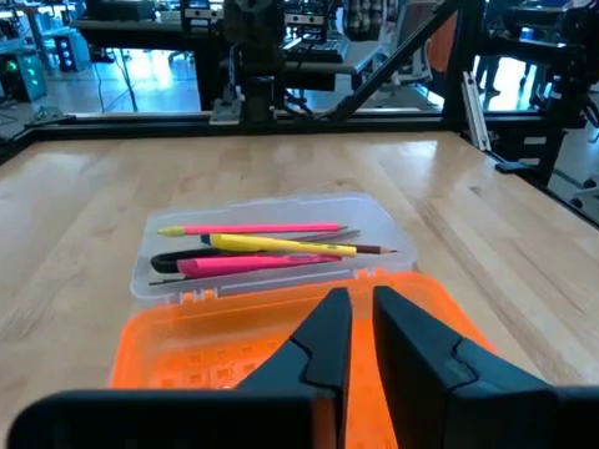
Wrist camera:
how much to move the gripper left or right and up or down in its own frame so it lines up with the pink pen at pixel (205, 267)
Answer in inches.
Left: 4.1 inches, down: 3.3 inches.

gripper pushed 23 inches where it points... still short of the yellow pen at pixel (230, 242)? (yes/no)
No.

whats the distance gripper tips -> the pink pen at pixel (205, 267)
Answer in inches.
About 9.4 inches.

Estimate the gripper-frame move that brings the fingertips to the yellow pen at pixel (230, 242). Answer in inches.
Left: 3.7 inches, down: 3.2 inches, forward: 9.6 inches.

